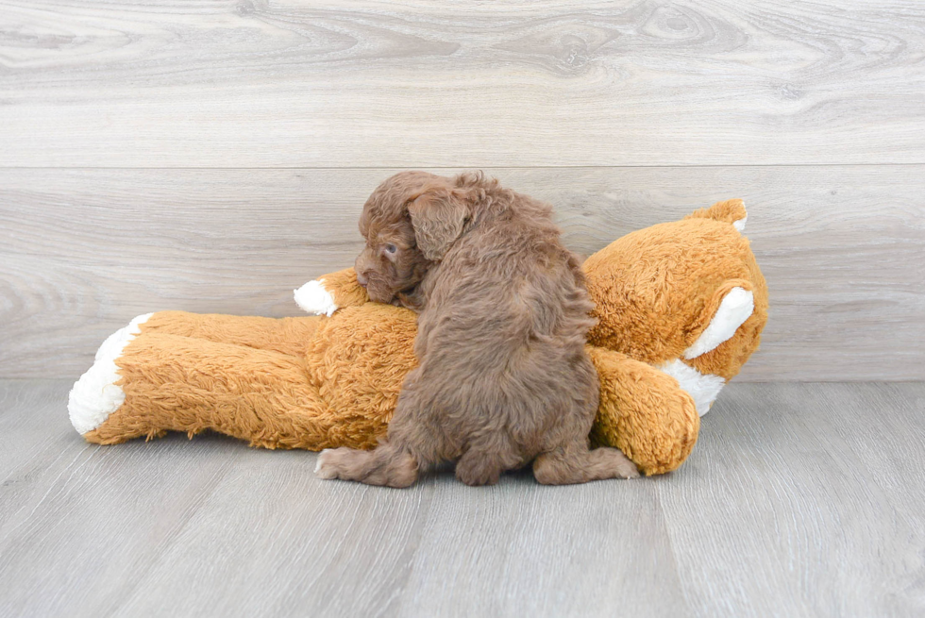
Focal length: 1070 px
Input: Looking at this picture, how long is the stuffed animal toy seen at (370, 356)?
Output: Looks like 60.3 cm.
